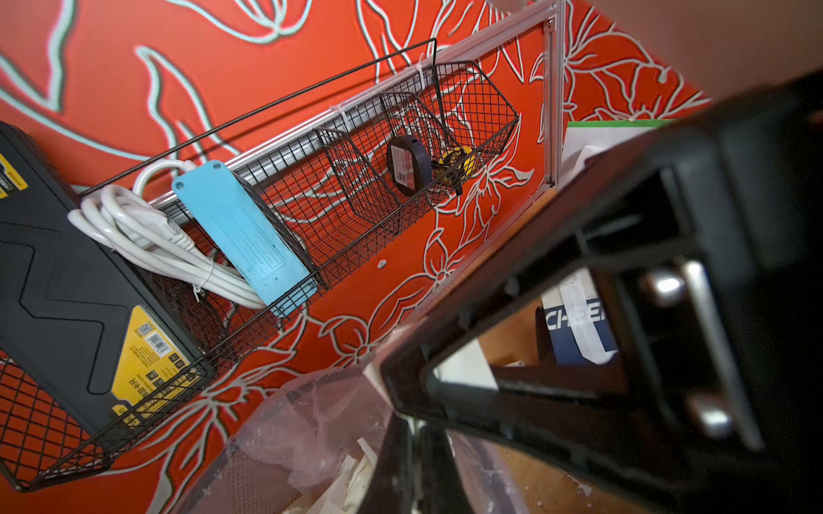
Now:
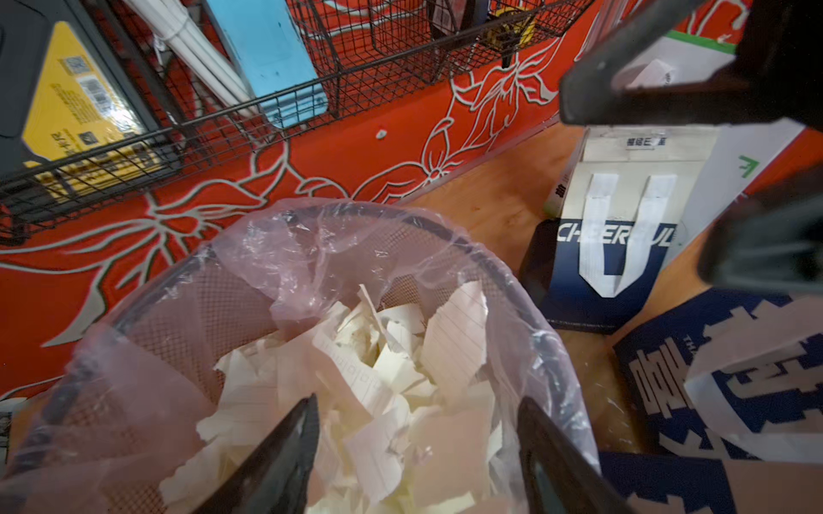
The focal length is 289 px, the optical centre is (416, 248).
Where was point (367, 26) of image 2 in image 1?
[344, 199]
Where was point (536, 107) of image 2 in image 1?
[517, 188]
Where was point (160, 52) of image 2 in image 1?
[197, 293]
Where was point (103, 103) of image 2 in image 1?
[161, 347]
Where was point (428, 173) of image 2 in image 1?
[434, 278]
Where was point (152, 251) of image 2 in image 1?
[207, 425]
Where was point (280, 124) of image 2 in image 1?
[283, 314]
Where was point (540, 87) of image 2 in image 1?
[514, 173]
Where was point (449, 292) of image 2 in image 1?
hidden
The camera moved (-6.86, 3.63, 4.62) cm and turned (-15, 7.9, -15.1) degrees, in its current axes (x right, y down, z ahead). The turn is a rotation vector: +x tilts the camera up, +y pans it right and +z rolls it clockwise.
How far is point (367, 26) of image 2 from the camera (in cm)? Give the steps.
In image 1: (344, 199)
Lens distortion: small, but non-square pixels can throw off triangulation
Depth ≈ 36.3 cm
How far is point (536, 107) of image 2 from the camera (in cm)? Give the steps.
In image 1: (517, 188)
Lens distortion: small, but non-square pixels can throw off triangulation
Depth ≈ 70.8 cm
